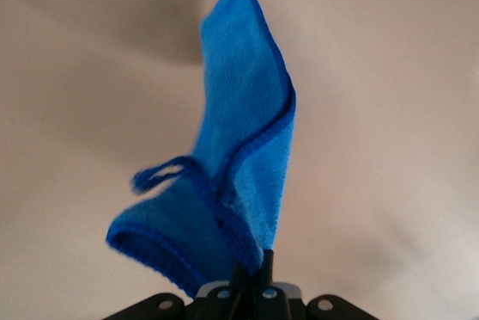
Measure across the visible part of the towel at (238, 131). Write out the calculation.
Physical size: about 19.4 cm
Edges: (171, 280), (277, 46)
Size in the image = sqrt((277 - 171)^2 + (280 - 46)^2) = 257 px
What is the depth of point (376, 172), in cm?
62.7
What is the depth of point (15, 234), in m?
0.48
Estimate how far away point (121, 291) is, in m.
0.63
